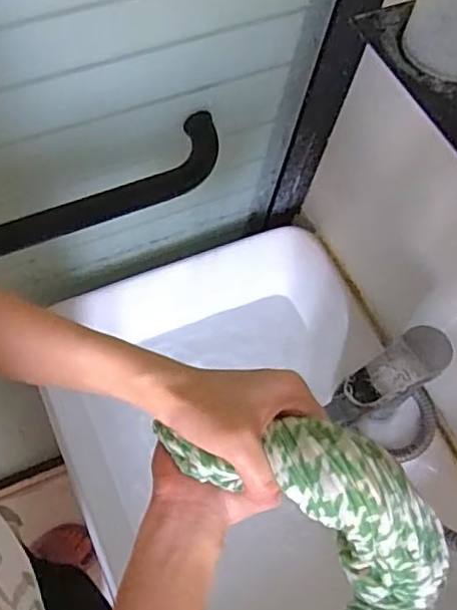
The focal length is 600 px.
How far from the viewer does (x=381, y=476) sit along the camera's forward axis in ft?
1.017

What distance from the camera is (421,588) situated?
0.347 m

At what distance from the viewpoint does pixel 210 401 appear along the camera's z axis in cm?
32.8

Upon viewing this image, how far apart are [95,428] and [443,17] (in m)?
0.522

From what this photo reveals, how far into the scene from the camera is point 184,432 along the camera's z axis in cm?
33.1

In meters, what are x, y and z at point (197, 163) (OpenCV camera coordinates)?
(-0.028, -0.115, 0.500)

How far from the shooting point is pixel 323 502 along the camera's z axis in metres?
0.306

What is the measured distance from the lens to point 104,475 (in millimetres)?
677

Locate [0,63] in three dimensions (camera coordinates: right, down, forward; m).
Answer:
(-0.153, -0.159, 0.390)

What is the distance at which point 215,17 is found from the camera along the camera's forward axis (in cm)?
44.7

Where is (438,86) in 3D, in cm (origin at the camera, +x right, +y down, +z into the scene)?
(12.0, -12.7, 37.4)

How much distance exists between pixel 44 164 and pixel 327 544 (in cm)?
45.2

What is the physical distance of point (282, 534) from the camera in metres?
0.630

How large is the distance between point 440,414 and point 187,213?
1.061 ft

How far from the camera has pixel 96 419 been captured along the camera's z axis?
68.1 cm

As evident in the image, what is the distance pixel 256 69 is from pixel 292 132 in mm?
106

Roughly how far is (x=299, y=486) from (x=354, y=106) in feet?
1.322

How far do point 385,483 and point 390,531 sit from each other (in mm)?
25
